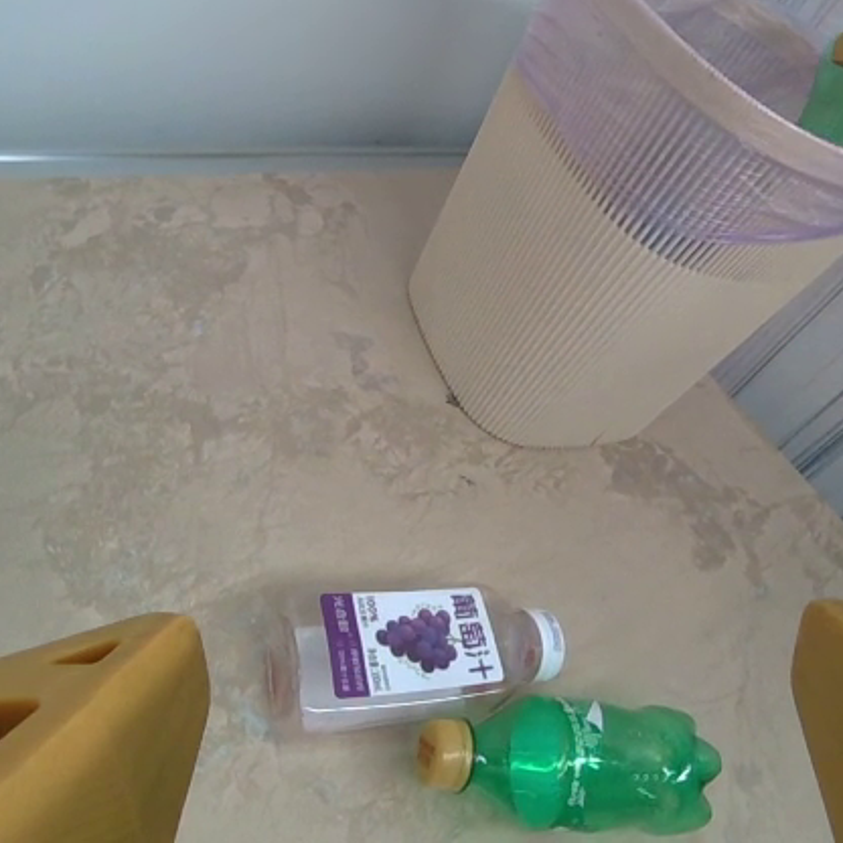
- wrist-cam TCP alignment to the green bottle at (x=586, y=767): right: 46 mm and down: 270 mm
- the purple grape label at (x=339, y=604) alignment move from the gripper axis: left: 75 mm and down: 210 mm
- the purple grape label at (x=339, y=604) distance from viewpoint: 388 mm
